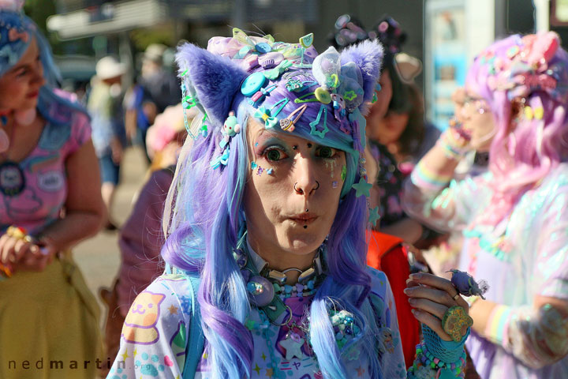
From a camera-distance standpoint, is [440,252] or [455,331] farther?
[440,252]

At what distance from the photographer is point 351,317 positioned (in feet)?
5.72

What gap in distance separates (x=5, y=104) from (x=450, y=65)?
702 centimetres

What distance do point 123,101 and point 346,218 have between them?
10.9 metres

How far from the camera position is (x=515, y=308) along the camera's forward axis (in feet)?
8.86

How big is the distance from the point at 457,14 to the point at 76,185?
21.7 feet

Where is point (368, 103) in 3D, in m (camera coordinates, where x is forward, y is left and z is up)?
(1.80, -0.21, 0.22)

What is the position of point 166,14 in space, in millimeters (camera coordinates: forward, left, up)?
(16297, 2638, 3935)

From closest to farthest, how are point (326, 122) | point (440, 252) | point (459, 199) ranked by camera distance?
point (326, 122) → point (459, 199) → point (440, 252)

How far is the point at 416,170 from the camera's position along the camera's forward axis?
3.62 m

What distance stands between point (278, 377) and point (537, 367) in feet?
4.76

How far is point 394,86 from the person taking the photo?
3898 millimetres

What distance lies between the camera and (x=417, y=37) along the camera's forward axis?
382 inches

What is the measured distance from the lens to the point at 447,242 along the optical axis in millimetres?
4141

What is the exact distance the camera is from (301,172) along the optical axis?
1.65 m

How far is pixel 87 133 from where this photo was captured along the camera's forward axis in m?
3.20

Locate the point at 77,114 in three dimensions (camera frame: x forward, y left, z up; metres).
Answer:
(3.18, 0.91, 0.33)

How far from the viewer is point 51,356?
289cm

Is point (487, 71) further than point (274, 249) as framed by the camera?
Yes

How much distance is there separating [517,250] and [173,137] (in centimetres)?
188

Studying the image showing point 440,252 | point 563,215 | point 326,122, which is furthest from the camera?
point 440,252

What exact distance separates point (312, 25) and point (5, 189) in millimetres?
10458

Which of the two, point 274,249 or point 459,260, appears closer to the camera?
point 274,249
